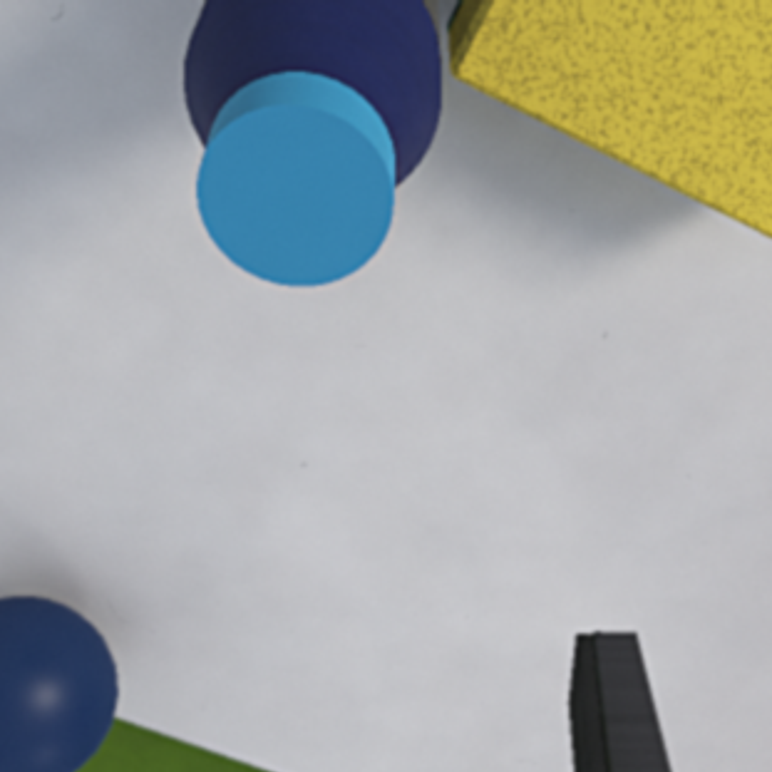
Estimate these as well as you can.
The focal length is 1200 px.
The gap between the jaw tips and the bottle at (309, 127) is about 8.7cm.
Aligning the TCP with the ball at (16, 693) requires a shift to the left.
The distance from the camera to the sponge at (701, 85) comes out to 28.4cm.
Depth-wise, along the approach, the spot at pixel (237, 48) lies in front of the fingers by 11.0cm.
